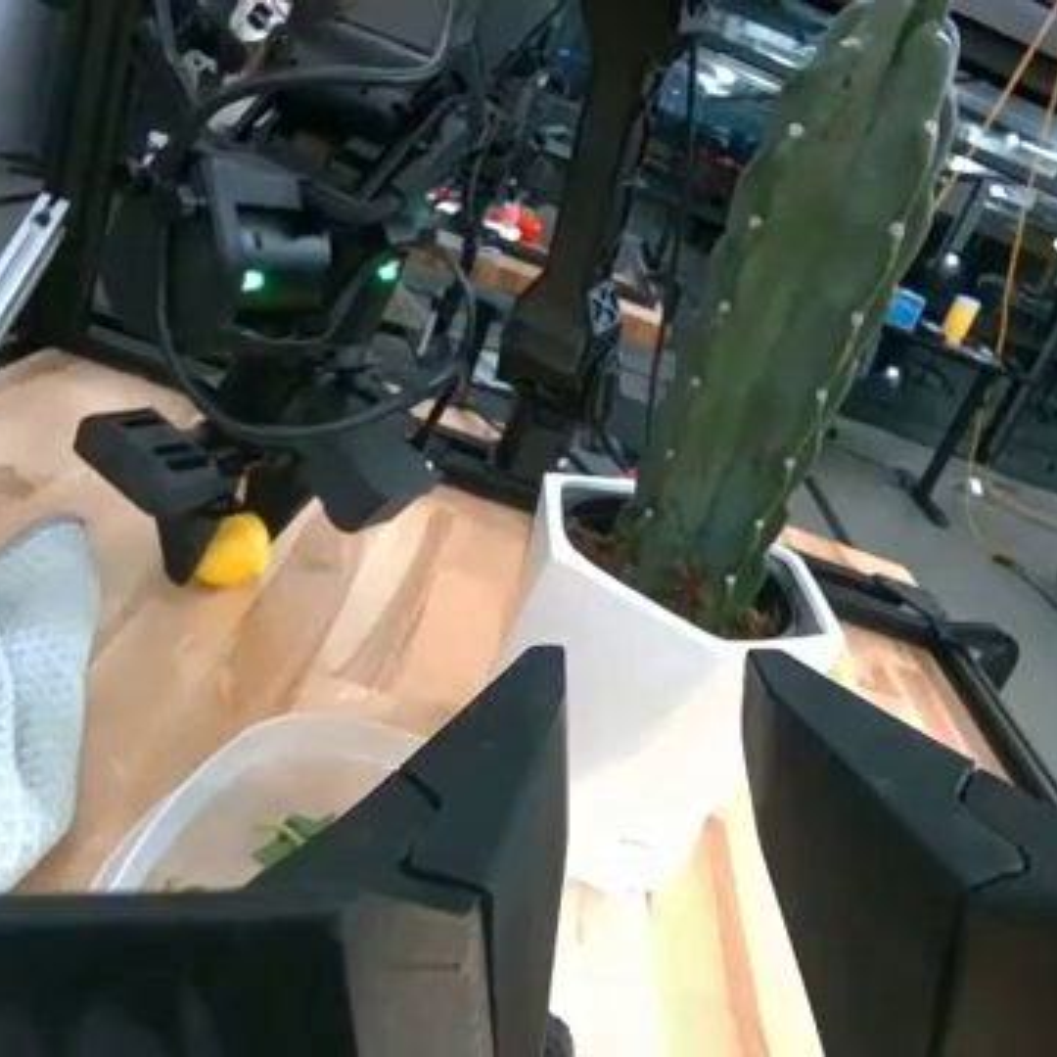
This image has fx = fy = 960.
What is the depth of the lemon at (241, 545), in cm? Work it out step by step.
Real size ≈ 4.1 cm
Endpoints: (221, 587), (255, 519)
Size in pixels = √((255 − 221)² + (587 − 519)²) = 76 px
Depth = focal length × real size / size in pixels = 960 × 4.1 / 76 = 51.8 cm
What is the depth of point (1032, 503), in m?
5.105
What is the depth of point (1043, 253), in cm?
475.8
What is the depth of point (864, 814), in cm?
7.5
